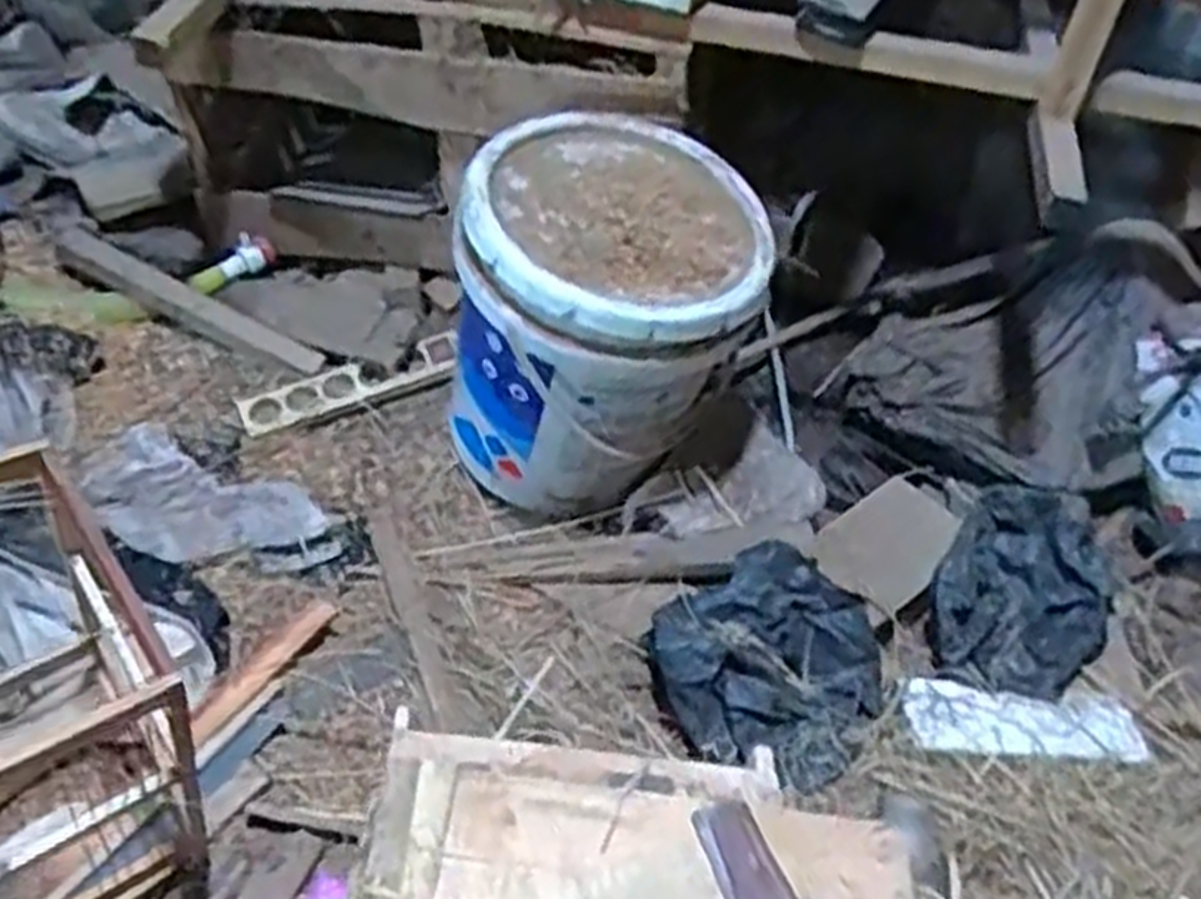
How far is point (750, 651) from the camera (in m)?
1.09
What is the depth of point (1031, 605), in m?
1.16
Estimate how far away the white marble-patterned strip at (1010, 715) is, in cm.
112.8
